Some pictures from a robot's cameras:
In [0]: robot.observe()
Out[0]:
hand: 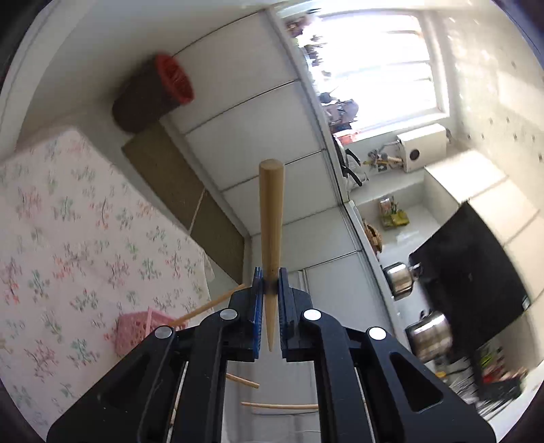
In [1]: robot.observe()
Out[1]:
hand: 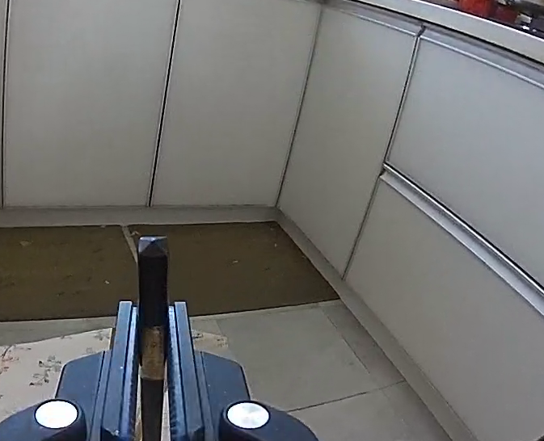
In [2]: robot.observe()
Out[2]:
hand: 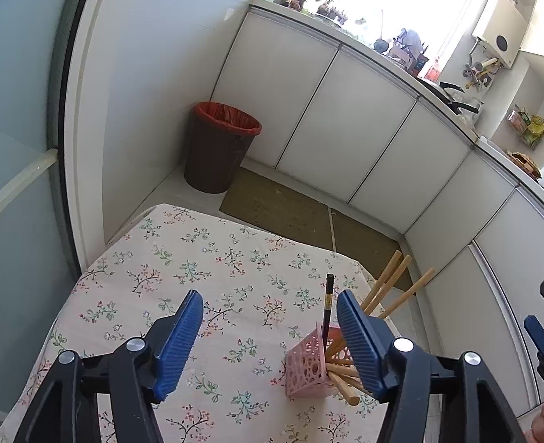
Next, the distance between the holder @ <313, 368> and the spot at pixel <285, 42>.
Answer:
41.8 inches
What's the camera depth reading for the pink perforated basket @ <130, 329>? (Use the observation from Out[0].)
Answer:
8.8 inches
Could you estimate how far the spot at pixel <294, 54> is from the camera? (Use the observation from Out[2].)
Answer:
34.0 inches
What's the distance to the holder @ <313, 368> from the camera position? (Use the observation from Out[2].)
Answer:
10.3 inches
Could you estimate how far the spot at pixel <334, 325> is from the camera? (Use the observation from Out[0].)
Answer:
2.7 inches
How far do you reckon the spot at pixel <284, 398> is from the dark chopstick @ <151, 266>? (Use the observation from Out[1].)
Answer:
37.4 inches
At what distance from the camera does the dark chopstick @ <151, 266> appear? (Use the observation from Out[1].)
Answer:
4.3 inches
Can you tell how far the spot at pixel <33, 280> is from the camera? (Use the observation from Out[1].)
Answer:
42.3 inches
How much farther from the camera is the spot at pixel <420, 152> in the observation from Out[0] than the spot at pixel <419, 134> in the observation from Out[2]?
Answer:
18.1 inches
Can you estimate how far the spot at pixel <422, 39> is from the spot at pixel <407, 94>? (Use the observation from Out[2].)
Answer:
33.3 inches
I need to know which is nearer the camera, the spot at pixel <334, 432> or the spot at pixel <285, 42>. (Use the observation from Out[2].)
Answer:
the spot at pixel <334, 432>
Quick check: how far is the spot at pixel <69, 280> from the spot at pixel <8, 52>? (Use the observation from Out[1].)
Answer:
22.3 inches
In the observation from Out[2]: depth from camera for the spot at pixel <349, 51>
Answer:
32.4 inches
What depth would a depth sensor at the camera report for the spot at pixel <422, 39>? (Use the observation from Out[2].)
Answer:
44.9 inches
